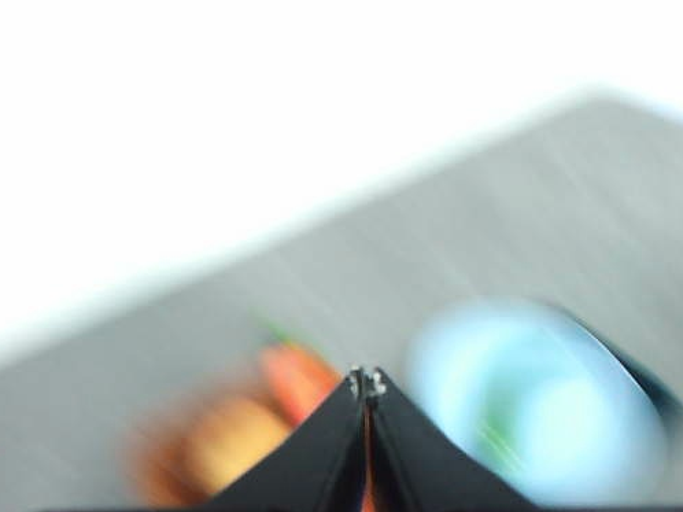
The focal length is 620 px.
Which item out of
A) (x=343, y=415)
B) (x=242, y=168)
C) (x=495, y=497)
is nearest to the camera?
(x=495, y=497)

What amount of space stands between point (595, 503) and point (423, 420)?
497mm

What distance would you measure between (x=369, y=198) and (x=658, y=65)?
0.60 m

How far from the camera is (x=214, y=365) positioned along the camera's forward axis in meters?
0.70

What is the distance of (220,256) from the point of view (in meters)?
0.86

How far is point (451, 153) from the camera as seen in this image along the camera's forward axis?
1.01 metres

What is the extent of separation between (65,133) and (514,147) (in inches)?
26.02

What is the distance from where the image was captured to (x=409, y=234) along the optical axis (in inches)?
33.69

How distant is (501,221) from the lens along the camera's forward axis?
33.77 inches

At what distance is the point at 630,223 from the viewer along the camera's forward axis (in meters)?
0.83

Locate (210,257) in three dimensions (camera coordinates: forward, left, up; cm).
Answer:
(85.3, 17.7, -0.2)

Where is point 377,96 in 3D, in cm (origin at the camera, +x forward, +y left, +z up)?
(88.2, -5.2, 22.5)

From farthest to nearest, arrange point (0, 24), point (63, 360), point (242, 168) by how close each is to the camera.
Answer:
point (242, 168)
point (63, 360)
point (0, 24)

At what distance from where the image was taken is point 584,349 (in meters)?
0.66

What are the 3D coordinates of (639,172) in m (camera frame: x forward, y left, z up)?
(0.915, -0.444, 0.125)

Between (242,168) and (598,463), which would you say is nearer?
(598,463)

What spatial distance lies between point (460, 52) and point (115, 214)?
53.9 centimetres

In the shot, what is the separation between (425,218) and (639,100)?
0.51 m

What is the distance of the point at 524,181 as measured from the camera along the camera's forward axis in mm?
923

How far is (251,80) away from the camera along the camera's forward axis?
2.506 ft

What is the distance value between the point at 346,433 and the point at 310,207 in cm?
82.0

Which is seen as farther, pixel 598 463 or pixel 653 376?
pixel 653 376

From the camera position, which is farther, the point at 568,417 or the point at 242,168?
the point at 242,168
